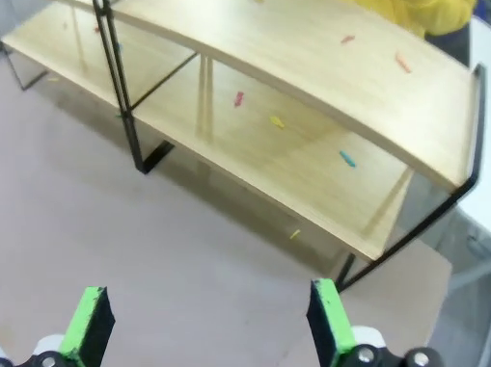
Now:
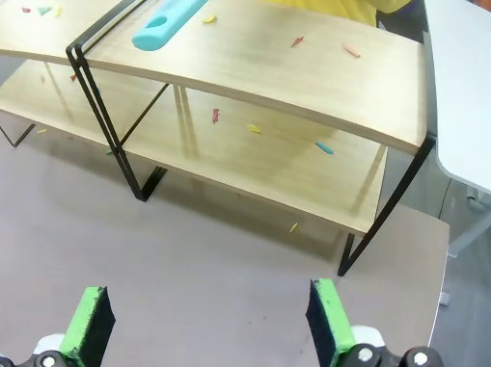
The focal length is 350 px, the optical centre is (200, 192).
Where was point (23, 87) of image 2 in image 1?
[43, 30]
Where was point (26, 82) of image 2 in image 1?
[47, 25]
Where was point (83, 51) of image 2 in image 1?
[110, 1]
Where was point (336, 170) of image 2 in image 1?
[354, 186]
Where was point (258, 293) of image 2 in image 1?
[243, 295]
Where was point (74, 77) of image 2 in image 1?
[98, 29]
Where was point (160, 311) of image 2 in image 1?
[138, 293]
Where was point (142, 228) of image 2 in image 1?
[136, 201]
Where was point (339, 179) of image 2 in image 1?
[356, 196]
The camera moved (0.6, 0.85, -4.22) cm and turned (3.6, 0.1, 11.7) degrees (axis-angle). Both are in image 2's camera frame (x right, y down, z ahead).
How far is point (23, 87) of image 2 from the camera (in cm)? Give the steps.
In image 1: (43, 30)
Lens distortion: too large to triangulate
Depth ≈ 68.8 cm
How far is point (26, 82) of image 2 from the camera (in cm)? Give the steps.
In image 1: (47, 25)
Lens distortion: too large to triangulate
Depth ≈ 69.5 cm
